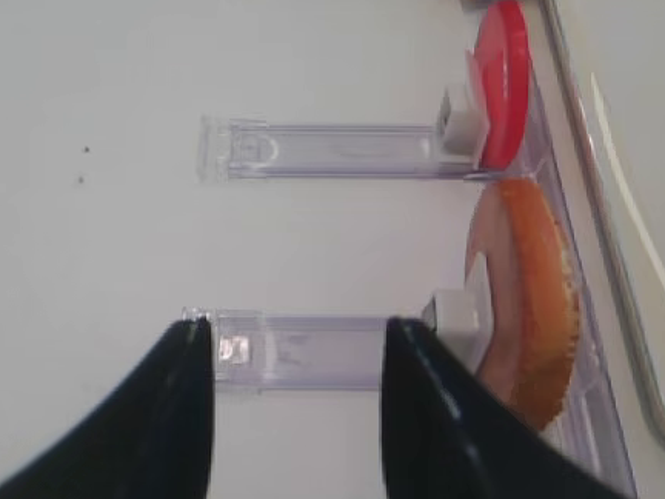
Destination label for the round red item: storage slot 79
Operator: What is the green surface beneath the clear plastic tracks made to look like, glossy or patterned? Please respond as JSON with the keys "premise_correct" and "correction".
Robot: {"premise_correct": false, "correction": "The surface beneath the clear plastic tracks is not green; it is a plain, whitish colour."}
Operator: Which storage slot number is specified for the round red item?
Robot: The round red item is assigned to storage slot 79.
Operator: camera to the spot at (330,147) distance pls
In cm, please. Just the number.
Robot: 39.9
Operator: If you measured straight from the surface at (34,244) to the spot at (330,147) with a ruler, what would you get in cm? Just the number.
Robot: 15.8
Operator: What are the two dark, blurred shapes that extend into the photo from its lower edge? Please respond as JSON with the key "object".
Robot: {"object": "gripper fingers"}
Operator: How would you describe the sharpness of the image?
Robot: Somewhat soft and blurry.
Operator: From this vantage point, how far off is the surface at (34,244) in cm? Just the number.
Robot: 36.5
